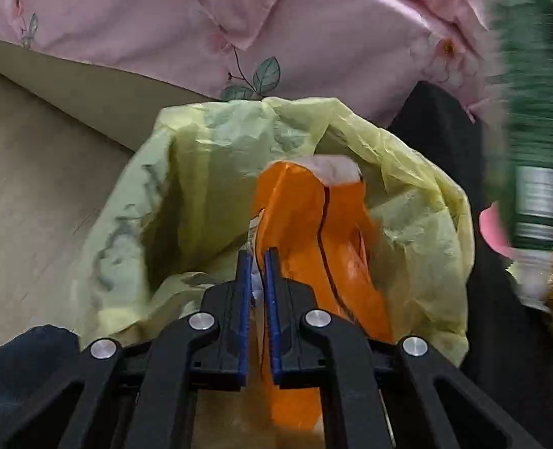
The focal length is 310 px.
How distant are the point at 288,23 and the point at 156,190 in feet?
1.15

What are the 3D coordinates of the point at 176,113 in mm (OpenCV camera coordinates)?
(-60, -66, 171)

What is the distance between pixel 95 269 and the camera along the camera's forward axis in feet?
0.36

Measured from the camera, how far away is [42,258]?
20.84 inches

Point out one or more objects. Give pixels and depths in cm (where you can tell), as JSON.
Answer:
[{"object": "milk carton", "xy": [531, 116]}, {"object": "yellow trash bag", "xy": [207, 175], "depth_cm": 17.6}, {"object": "orange wrapper", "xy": [317, 248]}]

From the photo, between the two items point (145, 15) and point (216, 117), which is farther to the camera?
point (145, 15)

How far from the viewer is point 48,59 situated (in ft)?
1.73

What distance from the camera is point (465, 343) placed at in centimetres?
14.9

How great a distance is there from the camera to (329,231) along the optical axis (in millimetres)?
152

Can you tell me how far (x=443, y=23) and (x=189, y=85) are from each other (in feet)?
1.39

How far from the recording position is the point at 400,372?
0.222 feet

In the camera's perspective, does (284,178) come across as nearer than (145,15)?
Yes

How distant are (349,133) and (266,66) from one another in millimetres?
284

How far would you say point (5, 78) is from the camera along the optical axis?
66.2 centimetres

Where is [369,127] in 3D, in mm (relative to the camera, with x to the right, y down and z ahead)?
(69, -69, 214)

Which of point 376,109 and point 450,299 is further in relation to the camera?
point 376,109

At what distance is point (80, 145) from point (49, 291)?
392 millimetres

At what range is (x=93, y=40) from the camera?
1.501 ft
